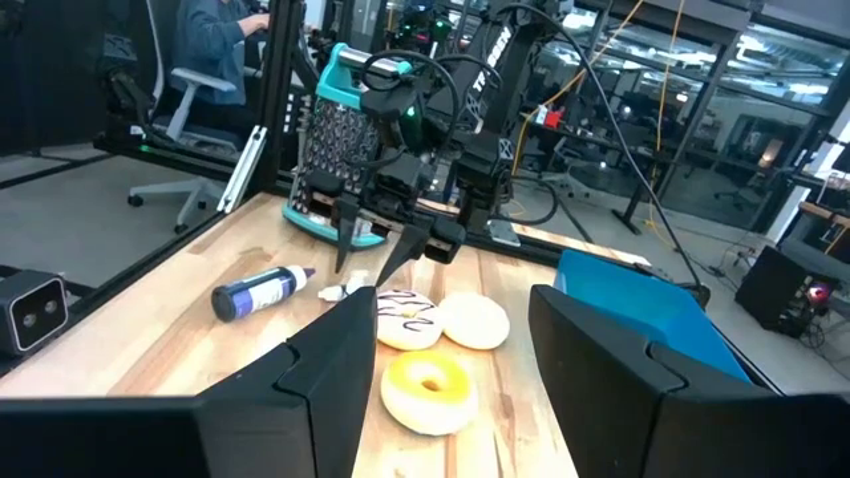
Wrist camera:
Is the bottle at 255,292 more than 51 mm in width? Nope
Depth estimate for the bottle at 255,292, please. 41.2 cm
